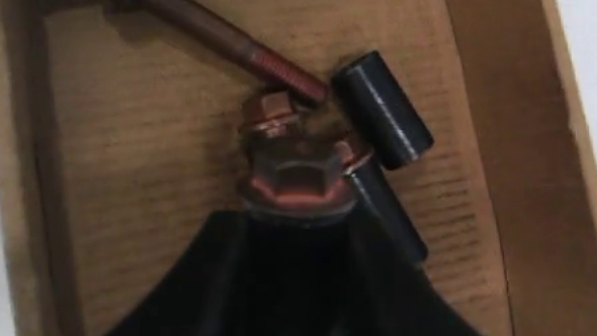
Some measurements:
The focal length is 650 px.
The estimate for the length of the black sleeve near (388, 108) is 3.4 centimeters.
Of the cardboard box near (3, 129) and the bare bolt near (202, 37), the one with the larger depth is the bare bolt.
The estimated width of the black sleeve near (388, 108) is 1.7 centimeters.
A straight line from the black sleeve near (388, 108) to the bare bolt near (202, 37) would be 5.6 centimeters long.
